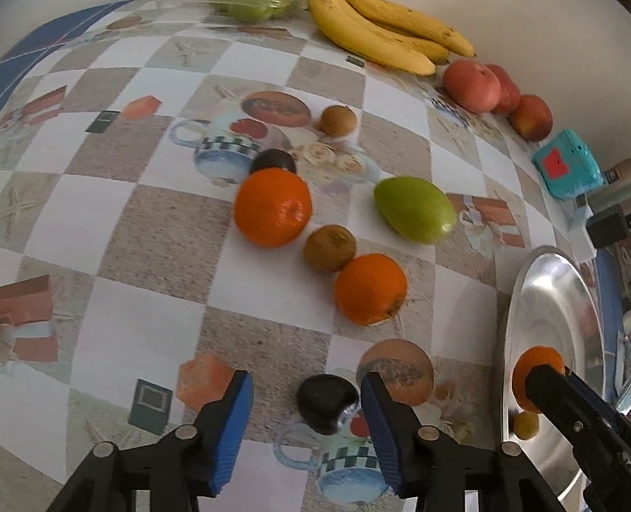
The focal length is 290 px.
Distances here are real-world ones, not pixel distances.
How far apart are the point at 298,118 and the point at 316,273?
12.2cm

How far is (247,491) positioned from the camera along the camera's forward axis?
10.4 cm

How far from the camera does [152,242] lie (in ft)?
0.458

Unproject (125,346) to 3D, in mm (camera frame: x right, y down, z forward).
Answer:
(-95, 42, 116)

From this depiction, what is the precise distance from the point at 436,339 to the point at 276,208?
0.125 m

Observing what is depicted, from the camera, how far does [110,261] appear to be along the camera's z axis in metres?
0.129

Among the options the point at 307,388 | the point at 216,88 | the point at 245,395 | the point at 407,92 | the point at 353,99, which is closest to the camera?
the point at 245,395

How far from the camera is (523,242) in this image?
0.232 metres

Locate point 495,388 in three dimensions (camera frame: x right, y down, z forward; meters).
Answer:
(0.125, 0.084, 0.153)

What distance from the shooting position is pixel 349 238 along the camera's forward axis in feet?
0.483

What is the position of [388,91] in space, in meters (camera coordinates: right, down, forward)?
(0.072, -0.166, 0.248)

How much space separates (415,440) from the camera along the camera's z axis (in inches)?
2.67

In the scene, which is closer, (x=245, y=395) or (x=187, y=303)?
(x=245, y=395)

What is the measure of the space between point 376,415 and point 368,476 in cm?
7.3

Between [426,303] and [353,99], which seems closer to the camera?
[426,303]

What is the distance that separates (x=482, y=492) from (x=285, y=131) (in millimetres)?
221

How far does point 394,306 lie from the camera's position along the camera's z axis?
0.132 meters

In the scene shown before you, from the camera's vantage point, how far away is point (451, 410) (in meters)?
0.151

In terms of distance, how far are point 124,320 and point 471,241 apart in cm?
24.0

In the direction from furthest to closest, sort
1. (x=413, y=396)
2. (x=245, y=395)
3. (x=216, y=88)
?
1. (x=216, y=88)
2. (x=413, y=396)
3. (x=245, y=395)

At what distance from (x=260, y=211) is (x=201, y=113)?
0.114 meters

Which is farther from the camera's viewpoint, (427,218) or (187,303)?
(427,218)

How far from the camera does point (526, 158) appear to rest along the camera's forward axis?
1.025 feet
